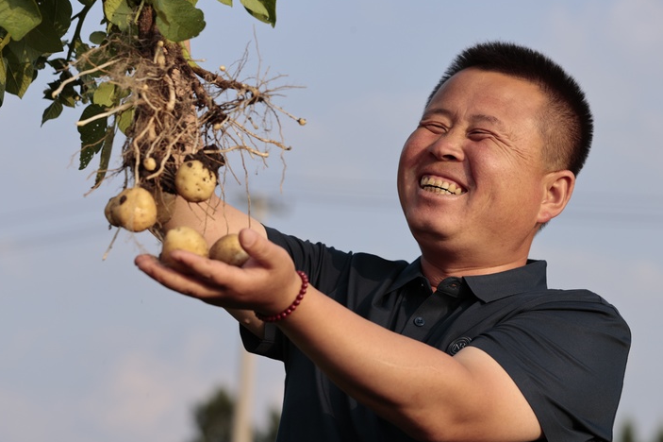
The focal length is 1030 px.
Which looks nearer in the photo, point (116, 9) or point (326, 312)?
point (326, 312)

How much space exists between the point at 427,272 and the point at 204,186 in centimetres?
86

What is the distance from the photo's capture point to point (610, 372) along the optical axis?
2.80 meters

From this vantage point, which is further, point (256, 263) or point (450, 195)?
point (450, 195)

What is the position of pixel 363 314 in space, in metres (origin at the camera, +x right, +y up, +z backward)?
(0.10, -0.28, -3.07)

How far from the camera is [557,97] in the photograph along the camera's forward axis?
324 cm

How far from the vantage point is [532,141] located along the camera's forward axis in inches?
123

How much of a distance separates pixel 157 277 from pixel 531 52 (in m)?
1.68

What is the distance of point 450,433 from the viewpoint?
242cm

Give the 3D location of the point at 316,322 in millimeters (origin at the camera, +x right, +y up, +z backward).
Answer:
(-33, -220, -2233)

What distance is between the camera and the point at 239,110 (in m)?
2.86

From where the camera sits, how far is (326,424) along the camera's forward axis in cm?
277

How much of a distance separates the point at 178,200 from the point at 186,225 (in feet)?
0.27

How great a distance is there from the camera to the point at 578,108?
130 inches

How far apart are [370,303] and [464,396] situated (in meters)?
0.74

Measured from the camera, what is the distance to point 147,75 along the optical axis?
2.72 m

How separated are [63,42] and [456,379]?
1.56 meters

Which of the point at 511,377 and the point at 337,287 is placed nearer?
the point at 511,377

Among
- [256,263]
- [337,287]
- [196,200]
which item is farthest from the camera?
[337,287]

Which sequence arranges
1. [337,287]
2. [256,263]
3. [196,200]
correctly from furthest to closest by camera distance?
1. [337,287]
2. [196,200]
3. [256,263]

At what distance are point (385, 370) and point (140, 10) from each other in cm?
118

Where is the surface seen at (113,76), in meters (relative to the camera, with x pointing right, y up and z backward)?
(-0.58, 0.38, -2.70)

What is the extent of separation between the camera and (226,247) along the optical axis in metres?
2.30
